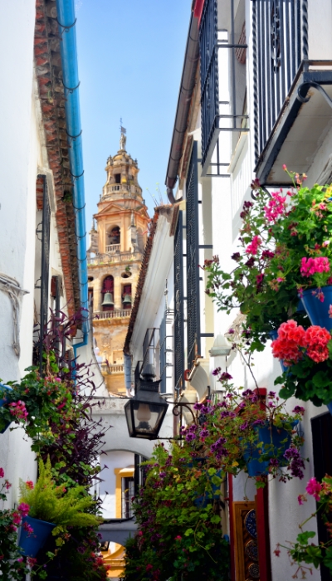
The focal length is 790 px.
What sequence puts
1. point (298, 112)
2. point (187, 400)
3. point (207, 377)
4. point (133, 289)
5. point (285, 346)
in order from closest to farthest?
1. point (285, 346)
2. point (298, 112)
3. point (207, 377)
4. point (187, 400)
5. point (133, 289)

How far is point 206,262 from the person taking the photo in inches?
165

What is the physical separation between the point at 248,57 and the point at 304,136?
2485mm

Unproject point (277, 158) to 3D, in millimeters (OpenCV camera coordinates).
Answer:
(682, -808, 4793)

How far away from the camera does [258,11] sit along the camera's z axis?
5.51 meters

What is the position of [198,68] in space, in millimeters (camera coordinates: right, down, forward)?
(445, -3016, 10664)

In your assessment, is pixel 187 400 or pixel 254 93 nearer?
pixel 254 93

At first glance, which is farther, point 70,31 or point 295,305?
point 70,31

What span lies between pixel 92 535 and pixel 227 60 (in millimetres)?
6039

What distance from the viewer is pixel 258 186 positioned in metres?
4.12

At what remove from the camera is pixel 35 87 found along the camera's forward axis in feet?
25.5

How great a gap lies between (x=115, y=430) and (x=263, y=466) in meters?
11.3

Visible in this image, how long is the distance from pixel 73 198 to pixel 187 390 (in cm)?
339

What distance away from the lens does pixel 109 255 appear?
6800 centimetres

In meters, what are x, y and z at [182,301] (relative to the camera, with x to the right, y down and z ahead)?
(0.24, 0.16, 11.55)

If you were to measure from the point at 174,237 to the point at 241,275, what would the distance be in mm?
10414

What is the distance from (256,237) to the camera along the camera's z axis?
3.62 meters

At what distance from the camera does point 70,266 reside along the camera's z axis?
501 inches

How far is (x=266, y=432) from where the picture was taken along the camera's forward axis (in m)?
4.97

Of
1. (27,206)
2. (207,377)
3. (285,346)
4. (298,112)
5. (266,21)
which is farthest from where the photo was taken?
(207,377)

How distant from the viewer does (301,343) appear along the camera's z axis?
2.92m

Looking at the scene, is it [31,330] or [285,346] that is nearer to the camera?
[285,346]

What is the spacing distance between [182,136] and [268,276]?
9.23 m
